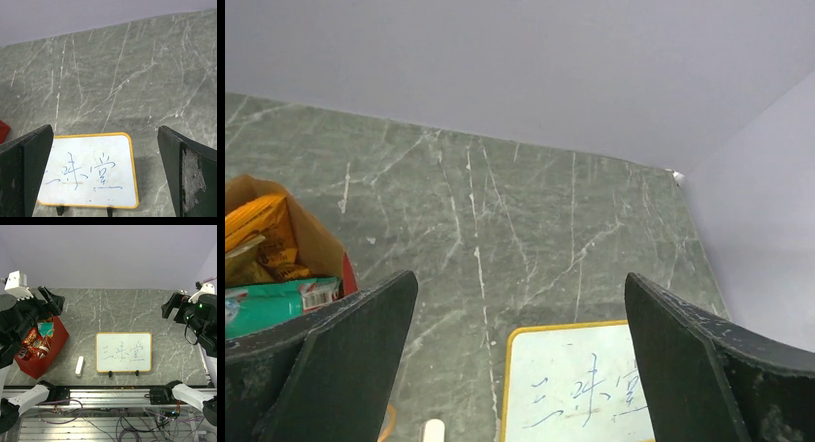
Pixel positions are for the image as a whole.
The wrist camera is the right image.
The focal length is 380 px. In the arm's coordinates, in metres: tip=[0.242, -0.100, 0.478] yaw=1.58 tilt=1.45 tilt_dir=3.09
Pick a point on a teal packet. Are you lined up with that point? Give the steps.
Teal packet: pixel (273, 301)
Going straight down, the gripper lands at: (389, 416)
Offset right in the picture ≈ -0.152 m
Offset up in the picture ≈ 0.085 m
Picture right, in the arm's axes = (cos(yaw), sin(yaw)) = (cos(1.58), sin(1.58)) = (-0.009, 1.000)
Picture up, in the arm's axes = (-sin(yaw), cos(yaw)) = (-1.000, -0.009)
Move = offset right × picture right + offset up × picture up = -0.152 × (-0.009, 1.000) + 0.085 × (-1.000, -0.009) = (-0.084, -0.153) m
New position = tip + move = (0.242, -0.100) + (-0.084, -0.153) = (0.158, -0.253) m
Distance to move = √((-0.084)² + (-0.153)²) = 0.175 m
Lined up (within 0.02 m)? 0.175 ≥ 0.02, so no
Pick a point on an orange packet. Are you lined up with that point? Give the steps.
Orange packet: pixel (259, 225)
Going straight down, the gripper lands at: (389, 416)
Offset right in the picture ≈ -0.168 m
Offset up in the picture ≈ 0.124 m
Picture right, in the arm's axes = (cos(yaw), sin(yaw)) = (cos(1.58), sin(1.58)) = (-0.009, 1.000)
Picture up, in the arm's axes = (-sin(yaw), cos(yaw)) = (-1.000, -0.009)
Move = offset right × picture right + offset up × picture up = -0.168 × (-0.009, 1.000) + 0.124 × (-1.000, -0.009) = (-0.122, -0.169) m
New position = tip + move = (0.242, -0.100) + (-0.122, -0.169) = (0.120, -0.269) m
Distance to move = √((-0.122)² + (-0.169)²) = 0.208 m
Lined up (within 0.02 m)? 0.208 ≥ 0.02, so no
